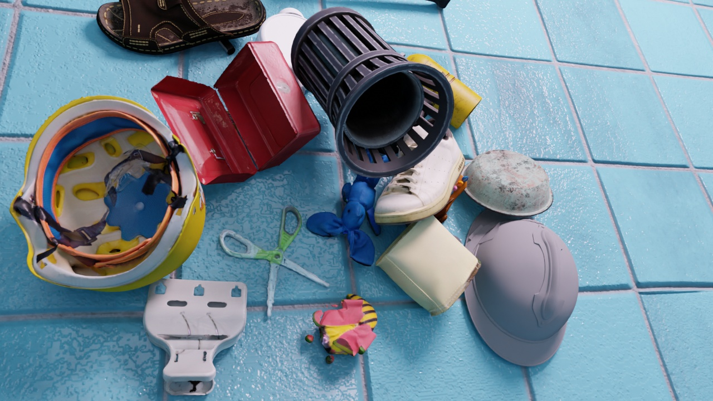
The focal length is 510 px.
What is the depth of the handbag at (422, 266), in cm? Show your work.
Edge pixels: (399, 235), (462, 294)
Actual size parallel to the image plane ≈ 12.4 cm
Size in the image = √((462 − 399)² + (294 − 235)²) = 86 px
Depth = focal length × actual size / size in the image = 510 × 12.4 / 86 = 73.5 cm
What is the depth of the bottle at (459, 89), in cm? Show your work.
Edge pixels: (406, 57), (473, 110)
Actual size parallel to the image plane ≈ 15.3 cm
Size in the image = √((473 − 406)² + (110 − 57)²) = 85 px
Depth = focal length × actual size / size in the image = 510 × 15.3 / 85 = 91.8 cm
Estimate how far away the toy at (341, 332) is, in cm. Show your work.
Edge pixels: (320, 335), (377, 317)
Actual size parallel to the image plane ≈ 8.2 cm
Size in the image = √((377 − 320)² + (335 − 317)²) = 60 px
Depth = focal length × actual size / size in the image = 510 × 8.2 / 60 = 69.7 cm
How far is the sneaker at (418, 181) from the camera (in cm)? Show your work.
Edge pixels: (378, 224), (460, 150)
Actual size parallel to the image plane ≈ 16.4 cm
Size in the image = √((460 − 378)² + (224 − 150)²) = 110 px
Depth = focal length × actual size / size in the image = 510 × 16.4 / 110 = 76.0 cm
